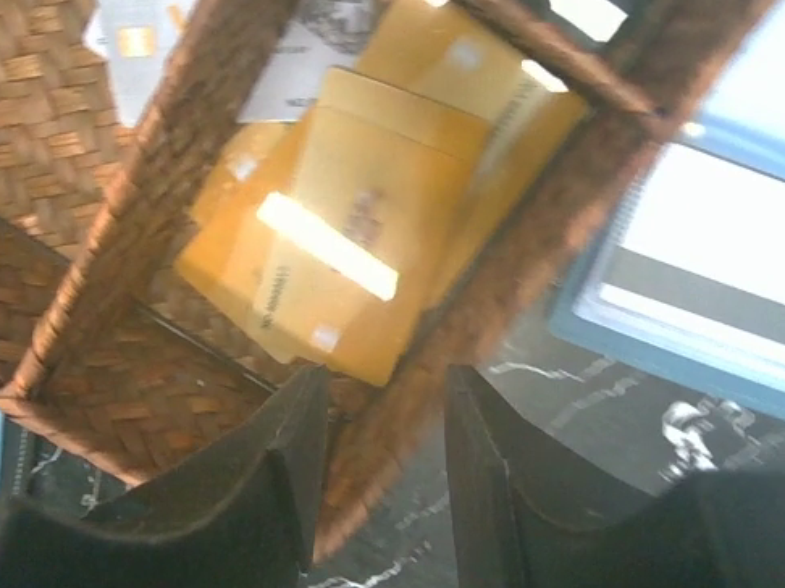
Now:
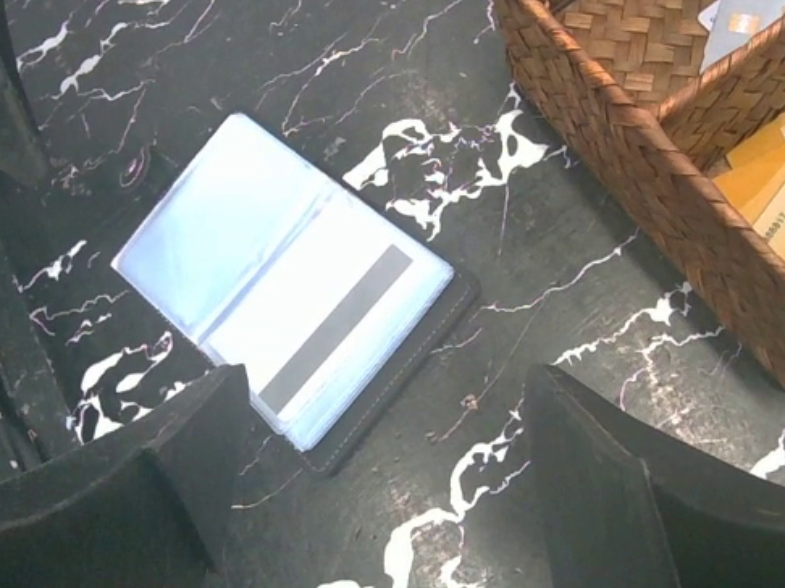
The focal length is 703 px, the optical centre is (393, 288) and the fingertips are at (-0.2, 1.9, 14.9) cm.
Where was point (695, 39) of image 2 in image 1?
[97, 71]
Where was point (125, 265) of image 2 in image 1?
out of view
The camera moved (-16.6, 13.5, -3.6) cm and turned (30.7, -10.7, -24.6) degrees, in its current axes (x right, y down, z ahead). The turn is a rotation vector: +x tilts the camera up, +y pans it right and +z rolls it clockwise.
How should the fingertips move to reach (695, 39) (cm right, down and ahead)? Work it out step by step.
In image 1: (97, 71)
Lens distortion: small
Corrected for the turn = (97, 71) rotated by (-30.7, 10.7, 24.6) degrees = (279, 381)
Disparity in x = 279 - 695 = -416 px
Pixels from centre = 279 - 393 = -114 px
Depth = (focal length × move right - pixels from centre × move ahead) / disparity = (703 × (-16.6) - (-114) × (-3.6)) / (-416) = (-11669.8 - 410.4) / (-416) = -12080.2 / (-416) = 29.0 cm
Right of the camera = (x - centre x) × depth / focal length = (695 - 393) × 29.0 / 703 = 12.5 cm
Down from the camera = (y - centre y) × depth / focal length = (39 - 288) × 29.0 / 703 = -10.3 cm
Offset = (right, down, depth) - fingertips = (12.5, -10.3, 29.0) - (-0.2, 1.9, 14.9) = (12.7, -12.2, 14.1) cm
Between the fingers? no
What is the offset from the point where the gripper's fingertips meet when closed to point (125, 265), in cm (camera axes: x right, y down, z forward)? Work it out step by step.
In image 1: out of view, so can't triangulate
Depth by eye ≈ 33.4 cm
Right of the camera = (x - centre x) × depth / focal length = (125 - 393) × 33.4 / 703 = -12.7 cm
Down from the camera = (y - centre y) × depth / focal length = (265 - 288) × 33.4 / 703 = -1.1 cm
Offset = (right, down, depth) - fingertips = (-12.7, -1.1, 33.4) - (-0.2, 1.9, 14.9) = (-12.5, -3.0, 18.5) cm
Between the fingers? no
